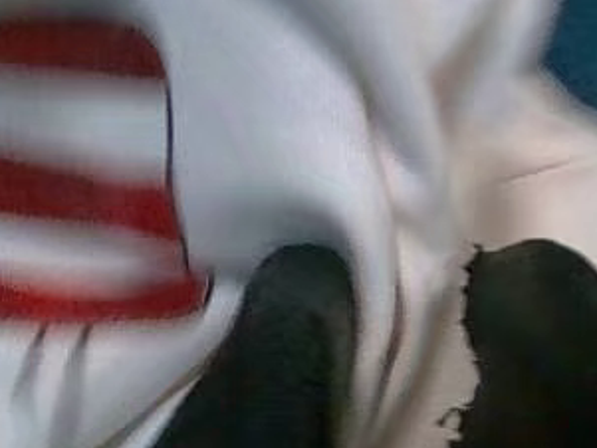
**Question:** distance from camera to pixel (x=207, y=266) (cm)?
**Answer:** approximately 10.9 cm

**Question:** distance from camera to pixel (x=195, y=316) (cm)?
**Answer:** approximately 10.8 cm

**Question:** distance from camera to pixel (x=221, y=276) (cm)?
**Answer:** approximately 10.8 cm

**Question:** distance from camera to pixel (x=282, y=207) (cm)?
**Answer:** approximately 9.6 cm

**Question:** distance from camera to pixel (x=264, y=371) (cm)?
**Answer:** approximately 7.0 cm

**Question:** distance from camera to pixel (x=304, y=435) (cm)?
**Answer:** approximately 6.5 cm

